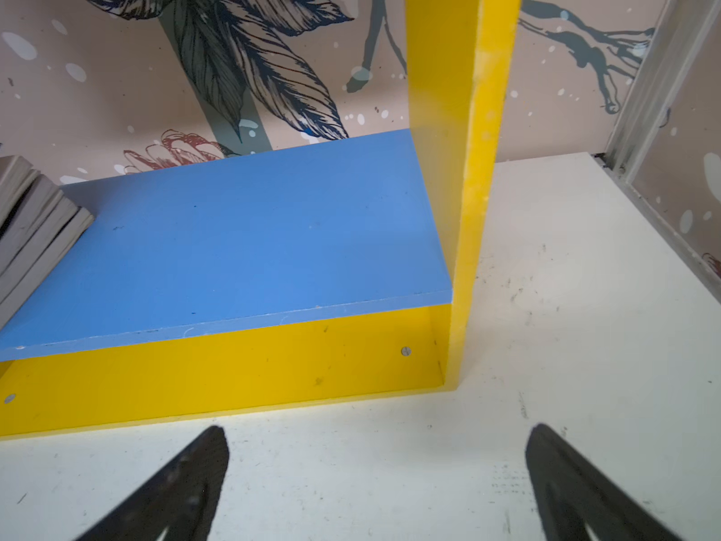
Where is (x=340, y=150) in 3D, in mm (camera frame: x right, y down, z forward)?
(-18, -113, 304)

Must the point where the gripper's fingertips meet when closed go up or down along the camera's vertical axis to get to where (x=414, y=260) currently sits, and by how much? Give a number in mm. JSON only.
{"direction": "up", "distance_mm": 55}

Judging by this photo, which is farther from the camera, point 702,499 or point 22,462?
point 22,462

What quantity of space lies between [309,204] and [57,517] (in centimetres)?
33.0

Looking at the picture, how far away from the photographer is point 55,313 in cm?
22.4

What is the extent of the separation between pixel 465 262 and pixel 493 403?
0.171 metres

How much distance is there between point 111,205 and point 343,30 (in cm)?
33.9

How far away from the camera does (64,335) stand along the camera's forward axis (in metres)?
0.209

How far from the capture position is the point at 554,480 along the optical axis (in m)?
0.078

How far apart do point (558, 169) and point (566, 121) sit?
7.3 centimetres

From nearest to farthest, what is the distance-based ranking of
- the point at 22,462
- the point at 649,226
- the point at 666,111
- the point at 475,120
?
the point at 475,120 → the point at 22,462 → the point at 649,226 → the point at 666,111

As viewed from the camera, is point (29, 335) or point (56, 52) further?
point (56, 52)

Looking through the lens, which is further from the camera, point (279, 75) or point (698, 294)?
point (279, 75)

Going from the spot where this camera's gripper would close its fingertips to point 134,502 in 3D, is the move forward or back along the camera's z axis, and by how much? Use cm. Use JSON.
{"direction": "back", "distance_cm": 2.6}

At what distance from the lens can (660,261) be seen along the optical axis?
12.82 inches

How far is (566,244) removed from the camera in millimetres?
364

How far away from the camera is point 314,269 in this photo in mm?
208

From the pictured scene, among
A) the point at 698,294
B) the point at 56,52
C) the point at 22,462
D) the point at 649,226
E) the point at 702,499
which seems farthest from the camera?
the point at 56,52

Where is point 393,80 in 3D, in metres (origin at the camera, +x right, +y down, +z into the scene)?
(0.049, -0.261, 0.440)

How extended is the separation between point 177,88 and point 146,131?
0.097 metres

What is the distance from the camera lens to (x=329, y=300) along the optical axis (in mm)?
189

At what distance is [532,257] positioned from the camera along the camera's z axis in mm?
360

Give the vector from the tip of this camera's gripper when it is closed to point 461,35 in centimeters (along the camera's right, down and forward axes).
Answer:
(3.2, -12.8, 1.1)

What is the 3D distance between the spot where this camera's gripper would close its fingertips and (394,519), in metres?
0.187

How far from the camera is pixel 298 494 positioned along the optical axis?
0.254 m

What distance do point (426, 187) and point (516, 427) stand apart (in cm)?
20.4

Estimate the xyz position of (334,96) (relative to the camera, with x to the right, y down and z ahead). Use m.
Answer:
(-0.038, -0.247, 0.461)
